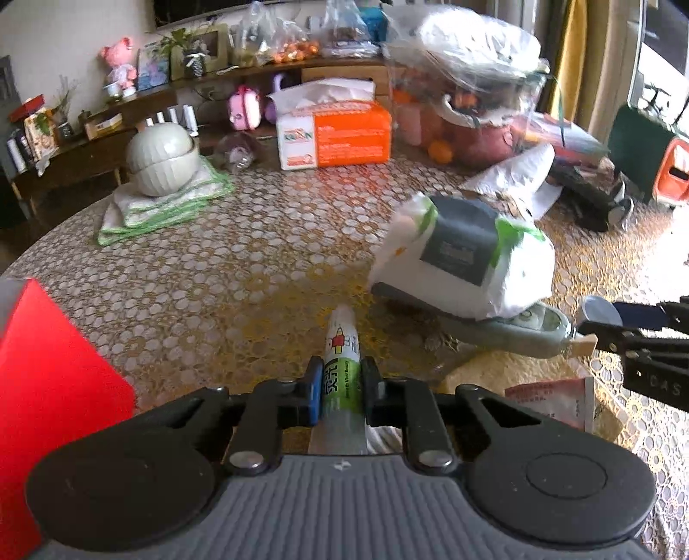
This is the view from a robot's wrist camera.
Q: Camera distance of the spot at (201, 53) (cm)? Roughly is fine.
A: 119cm or so.
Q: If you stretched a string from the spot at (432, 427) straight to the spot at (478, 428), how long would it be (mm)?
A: That's roughly 12mm.
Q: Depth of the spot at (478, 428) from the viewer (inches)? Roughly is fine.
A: 3in from the camera.
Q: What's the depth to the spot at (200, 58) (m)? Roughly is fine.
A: Close to 1.19m.
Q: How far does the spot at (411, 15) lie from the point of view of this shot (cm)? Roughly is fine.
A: Approximately 24cm.
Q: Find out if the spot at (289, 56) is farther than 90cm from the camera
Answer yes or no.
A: Yes.
